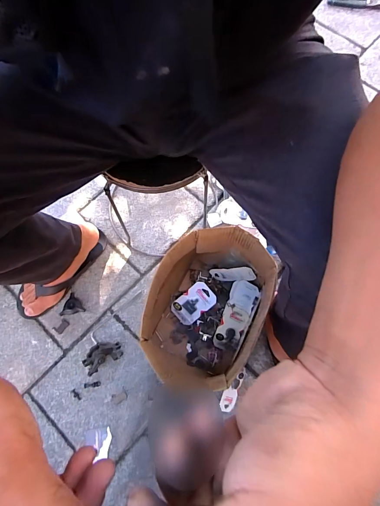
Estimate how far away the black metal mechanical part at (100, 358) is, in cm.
67.2
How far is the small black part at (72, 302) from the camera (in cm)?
71.9
